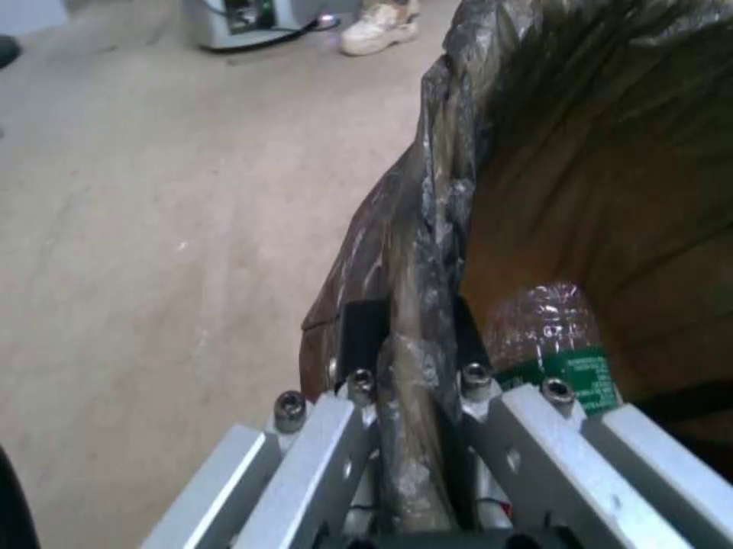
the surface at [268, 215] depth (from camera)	0.84 m.
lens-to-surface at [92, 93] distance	1.31 m.
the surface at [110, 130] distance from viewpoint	1.14 m.
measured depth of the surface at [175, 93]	1.25 m.
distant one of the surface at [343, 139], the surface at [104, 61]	The surface at [104, 61].
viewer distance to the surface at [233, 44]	1.38 m.
